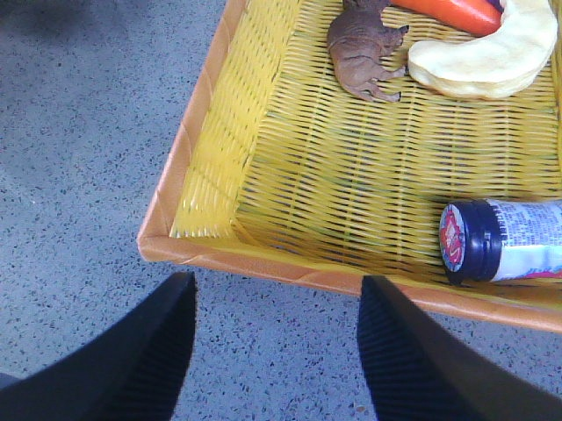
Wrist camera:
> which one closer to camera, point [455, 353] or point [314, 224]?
point [455, 353]
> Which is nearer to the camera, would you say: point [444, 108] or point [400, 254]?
point [400, 254]
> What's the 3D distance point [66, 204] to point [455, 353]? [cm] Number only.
26.8
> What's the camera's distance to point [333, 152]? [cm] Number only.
27.9
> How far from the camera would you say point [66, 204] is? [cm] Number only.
28.2
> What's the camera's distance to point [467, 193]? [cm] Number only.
26.2
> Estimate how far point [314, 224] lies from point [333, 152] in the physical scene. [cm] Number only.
5.3
